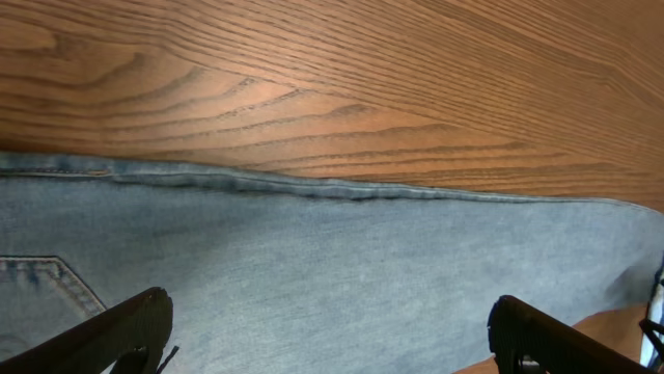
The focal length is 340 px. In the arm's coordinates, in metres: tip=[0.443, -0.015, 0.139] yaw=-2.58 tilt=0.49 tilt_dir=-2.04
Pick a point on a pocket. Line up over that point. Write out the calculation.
Pocket: at (52, 301)
Spot straight below the gripper: (239, 196)
Error right in the image ≈ -0.110 m
Error up in the image ≈ -0.055 m
Image right, in the arm's axes = (cos(yaw), sin(yaw)) = (cos(-2.58), sin(-2.58)) = (-0.846, -0.533)
Image up, in the arm's axes = (-sin(yaw), cos(yaw)) = (0.533, -0.846)
Move = error right × image right + error up × image up = -0.110 × (-0.846, -0.533) + (-0.055) × (0.533, -0.846) = (0.064, 0.105) m
Goal = tip + move = (0.443, -0.015) + (0.064, 0.105) = (0.507, 0.090) m
Length of the move = √(0.064² + 0.105²) = 0.123 m
Already lined up (within 0.02 m)? 0.123 ≥ 0.02, so no
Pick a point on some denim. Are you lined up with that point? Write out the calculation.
Denim: at (328, 275)
Spot straight below the gripper: (239, 196)
Error right in the image ≈ 0.066 m
Error up in the image ≈ -0.072 m
Image right, in the arm's axes = (cos(yaw), sin(yaw)) = (cos(-2.58), sin(-2.58)) = (-0.846, -0.533)
Image up, in the arm's axes = (-sin(yaw), cos(yaw)) = (0.533, -0.846)
Move = error right × image right + error up × image up = 0.066 × (-0.846, -0.533) + (-0.072) × (0.533, -0.846) = (-0.094, 0.026) m
Goal = tip + move = (0.443, -0.015) + (-0.094, 0.026) = (0.349, 0.011) m
Length of the move = √((-0.094)² + 0.026²) = 0.098 m
Lined up (within 0.02 m)? 0.098 ≥ 0.02, so no
